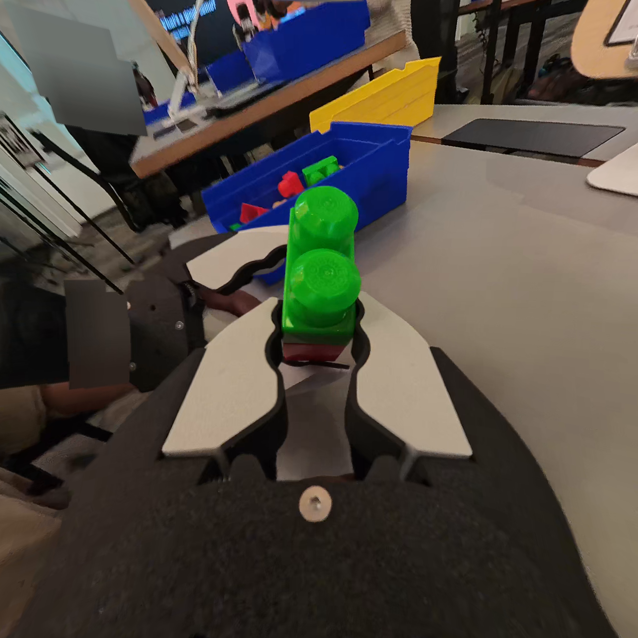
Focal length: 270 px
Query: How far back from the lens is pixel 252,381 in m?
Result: 0.079 m.
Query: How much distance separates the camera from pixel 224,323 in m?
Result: 0.195 m.
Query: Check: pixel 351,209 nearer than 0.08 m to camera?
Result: Nope.
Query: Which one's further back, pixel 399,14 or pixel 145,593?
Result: Pixel 399,14.
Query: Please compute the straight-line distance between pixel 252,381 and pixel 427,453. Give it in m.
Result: 0.049 m.
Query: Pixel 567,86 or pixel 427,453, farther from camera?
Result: Pixel 567,86.
